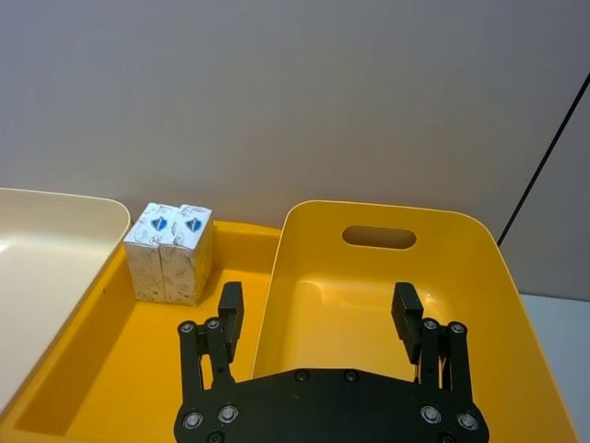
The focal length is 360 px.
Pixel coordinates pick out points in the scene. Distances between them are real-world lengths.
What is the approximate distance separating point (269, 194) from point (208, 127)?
9.4 centimetres

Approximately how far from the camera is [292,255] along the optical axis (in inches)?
15.75

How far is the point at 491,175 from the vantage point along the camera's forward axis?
34.5cm

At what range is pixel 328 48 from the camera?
11.43 inches

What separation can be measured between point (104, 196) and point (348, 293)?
1.038ft

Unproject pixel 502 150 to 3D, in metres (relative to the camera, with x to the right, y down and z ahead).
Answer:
(0.188, -0.064, 0.327)

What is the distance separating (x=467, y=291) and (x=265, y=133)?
0.265 m

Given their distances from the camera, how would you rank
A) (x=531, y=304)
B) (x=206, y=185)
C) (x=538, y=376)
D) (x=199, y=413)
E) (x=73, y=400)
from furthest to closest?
(x=531, y=304) > (x=206, y=185) > (x=73, y=400) > (x=538, y=376) > (x=199, y=413)

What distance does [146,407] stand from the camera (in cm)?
33.3

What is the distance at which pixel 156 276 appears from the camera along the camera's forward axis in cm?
38.0

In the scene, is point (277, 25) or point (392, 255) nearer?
point (277, 25)

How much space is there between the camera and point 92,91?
1.132 feet

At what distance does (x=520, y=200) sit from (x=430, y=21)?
200 mm

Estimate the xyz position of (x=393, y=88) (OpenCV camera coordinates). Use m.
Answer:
(0.082, -0.112, 0.304)

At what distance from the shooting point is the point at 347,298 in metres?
0.430

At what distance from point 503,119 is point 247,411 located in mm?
312

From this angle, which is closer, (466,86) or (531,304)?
(466,86)

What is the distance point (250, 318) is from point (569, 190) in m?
0.347

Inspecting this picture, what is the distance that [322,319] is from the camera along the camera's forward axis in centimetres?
40.9

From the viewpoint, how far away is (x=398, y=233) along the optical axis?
0.403 metres

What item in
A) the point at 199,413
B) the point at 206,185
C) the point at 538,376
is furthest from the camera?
the point at 206,185

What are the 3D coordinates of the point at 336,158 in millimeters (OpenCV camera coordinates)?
(40, -62, 356)

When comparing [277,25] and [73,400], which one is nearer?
[277,25]
